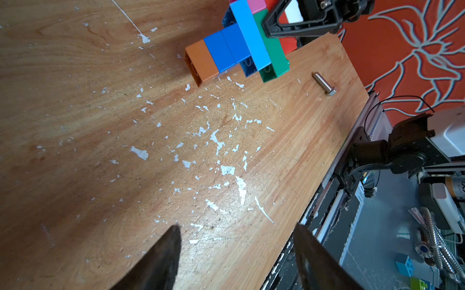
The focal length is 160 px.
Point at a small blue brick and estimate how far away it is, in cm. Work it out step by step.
Position in the image: (215, 41)
Edge pixels: (211, 56), (228, 48)
Size in pixels = √((228 − 211)² + (56 − 48)²) = 19 px
Actual size ≈ 2.0 cm
Distance from the camera = focal length × actual size / size in pixels = 160 × 2.0 / 19 = 16.8 cm
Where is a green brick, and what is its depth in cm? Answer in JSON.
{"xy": [278, 68], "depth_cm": 19.6}
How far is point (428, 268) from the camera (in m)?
0.49
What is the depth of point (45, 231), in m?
0.14
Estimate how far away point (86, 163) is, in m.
0.16
